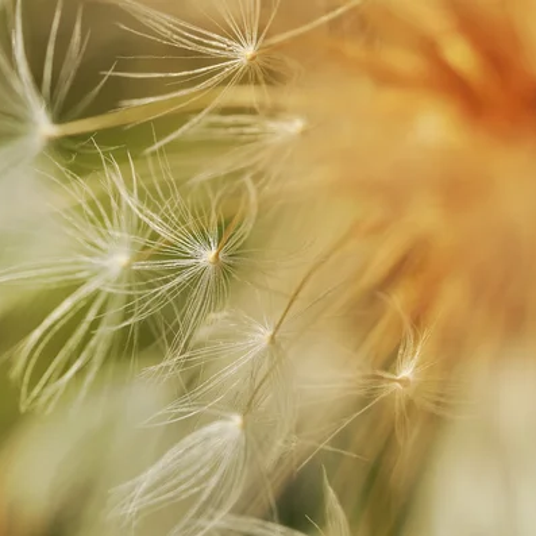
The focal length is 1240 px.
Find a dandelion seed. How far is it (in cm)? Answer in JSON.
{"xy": [91, 295], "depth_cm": 5.4}
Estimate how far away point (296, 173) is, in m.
0.057
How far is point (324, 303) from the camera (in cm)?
5.6
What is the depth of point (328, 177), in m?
0.057
